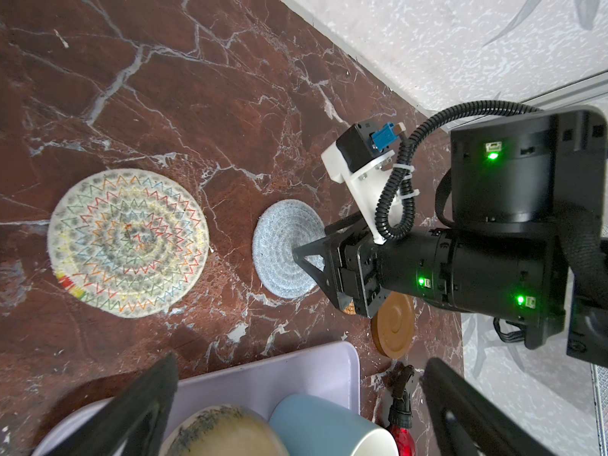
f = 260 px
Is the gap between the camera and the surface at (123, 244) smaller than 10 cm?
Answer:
no
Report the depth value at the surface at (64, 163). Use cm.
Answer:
17.6 cm
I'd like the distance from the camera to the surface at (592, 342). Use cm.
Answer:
13.2 cm
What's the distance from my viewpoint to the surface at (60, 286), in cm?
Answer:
17.0 cm
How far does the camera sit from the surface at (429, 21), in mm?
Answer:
400 mm
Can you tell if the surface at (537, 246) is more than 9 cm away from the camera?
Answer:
yes
